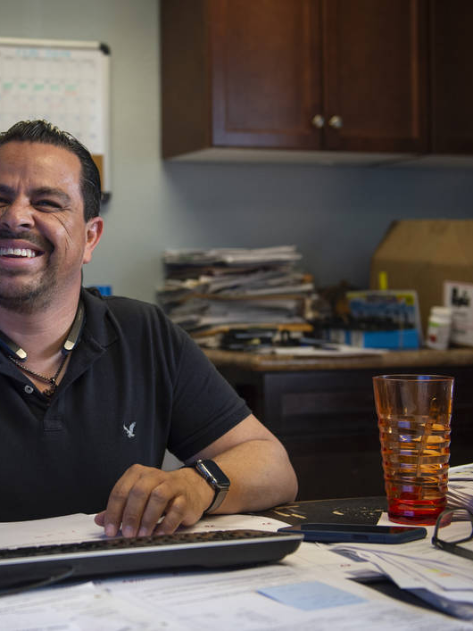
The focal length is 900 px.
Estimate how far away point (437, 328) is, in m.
2.80
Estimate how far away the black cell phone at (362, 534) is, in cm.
101.2
